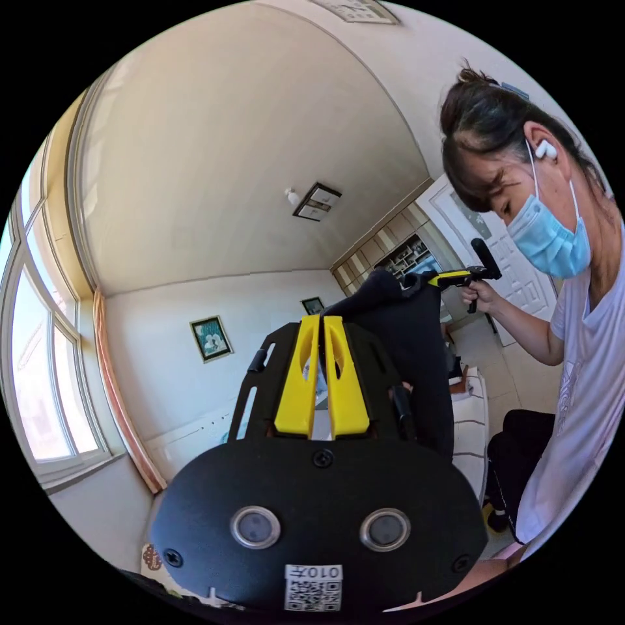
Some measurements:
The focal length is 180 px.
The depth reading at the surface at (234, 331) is 2.8 m.
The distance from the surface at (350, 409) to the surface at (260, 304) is 3.4 m.
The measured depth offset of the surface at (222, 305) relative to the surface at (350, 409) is 2.8 m.
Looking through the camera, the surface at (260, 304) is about 3.3 m away.
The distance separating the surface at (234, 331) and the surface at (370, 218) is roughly 3.6 m.
